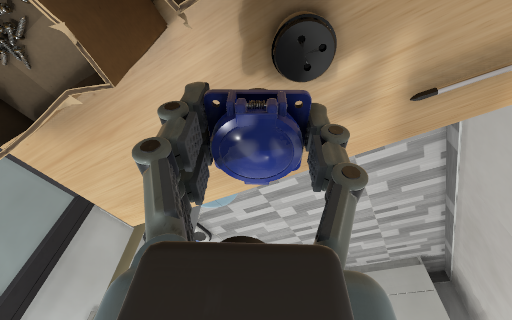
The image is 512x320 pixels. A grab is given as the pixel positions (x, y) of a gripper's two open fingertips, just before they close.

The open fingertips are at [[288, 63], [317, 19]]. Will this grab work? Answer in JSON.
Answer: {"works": false, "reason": "too_narrow"}

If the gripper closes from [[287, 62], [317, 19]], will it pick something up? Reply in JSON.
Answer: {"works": false, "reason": "too_narrow"}

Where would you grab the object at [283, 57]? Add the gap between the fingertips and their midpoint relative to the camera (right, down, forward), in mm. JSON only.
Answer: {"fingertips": [[259, 61], [348, 20]], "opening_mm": 67, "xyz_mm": [33, -86, 170]}

